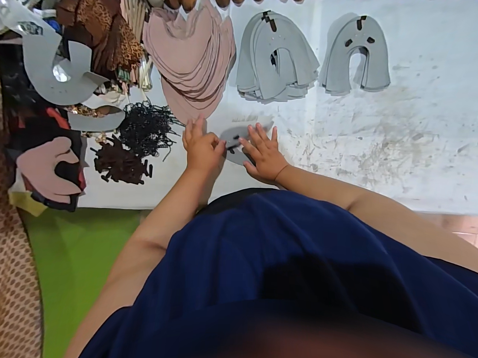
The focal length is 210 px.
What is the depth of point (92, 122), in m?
0.585
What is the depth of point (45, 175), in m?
0.595
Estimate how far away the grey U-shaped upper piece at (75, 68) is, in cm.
55.0
